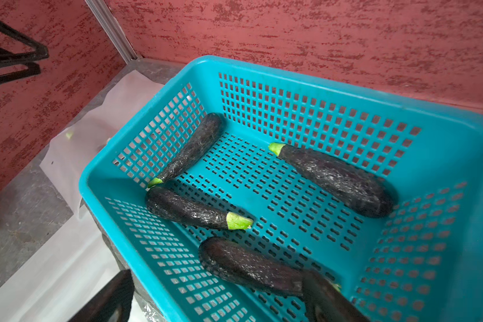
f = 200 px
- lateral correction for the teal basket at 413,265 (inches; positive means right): +6
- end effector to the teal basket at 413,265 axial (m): 0.04
